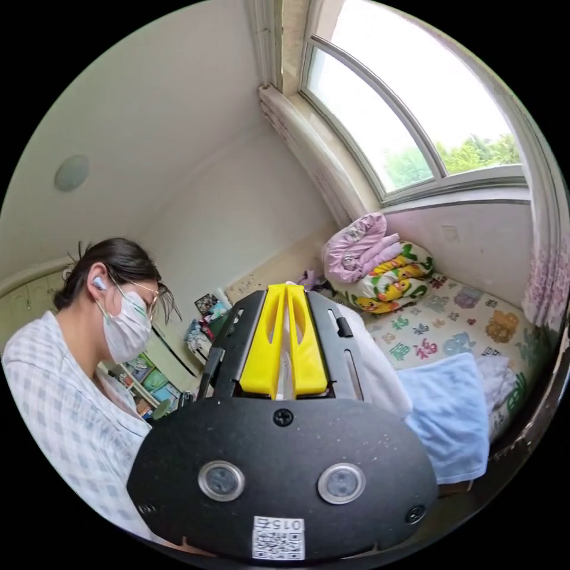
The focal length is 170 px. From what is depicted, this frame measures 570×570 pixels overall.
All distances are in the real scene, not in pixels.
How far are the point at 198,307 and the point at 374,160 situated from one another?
2967mm

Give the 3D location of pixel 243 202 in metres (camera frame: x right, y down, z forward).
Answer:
(-0.590, -1.178, 2.060)

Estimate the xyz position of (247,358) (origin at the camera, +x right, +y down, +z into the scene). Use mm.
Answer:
(-17, 30, 68)

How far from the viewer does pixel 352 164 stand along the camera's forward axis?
120.9 cm

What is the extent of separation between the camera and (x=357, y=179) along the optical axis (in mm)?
1242

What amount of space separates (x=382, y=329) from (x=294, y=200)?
1880 mm

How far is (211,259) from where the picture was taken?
2.275 m

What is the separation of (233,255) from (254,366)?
7.756 ft

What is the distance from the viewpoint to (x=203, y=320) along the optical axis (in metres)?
2.197

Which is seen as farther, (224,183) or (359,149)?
(224,183)

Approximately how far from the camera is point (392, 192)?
1.143m

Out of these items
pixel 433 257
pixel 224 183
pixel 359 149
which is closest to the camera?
pixel 433 257

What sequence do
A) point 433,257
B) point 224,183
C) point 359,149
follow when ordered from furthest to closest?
point 224,183
point 359,149
point 433,257

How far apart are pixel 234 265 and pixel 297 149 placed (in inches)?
66.37

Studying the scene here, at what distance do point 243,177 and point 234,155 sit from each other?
0.410m

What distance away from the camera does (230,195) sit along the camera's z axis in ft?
6.663

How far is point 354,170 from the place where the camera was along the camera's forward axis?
122.4 centimetres

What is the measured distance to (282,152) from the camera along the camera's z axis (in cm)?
184.5

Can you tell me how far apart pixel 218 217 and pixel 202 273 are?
85.7cm

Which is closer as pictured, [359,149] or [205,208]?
[359,149]

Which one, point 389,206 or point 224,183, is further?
point 224,183

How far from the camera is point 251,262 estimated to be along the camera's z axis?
7.434ft

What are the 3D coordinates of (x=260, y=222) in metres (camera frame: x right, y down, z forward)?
(-0.343, -0.899, 2.127)
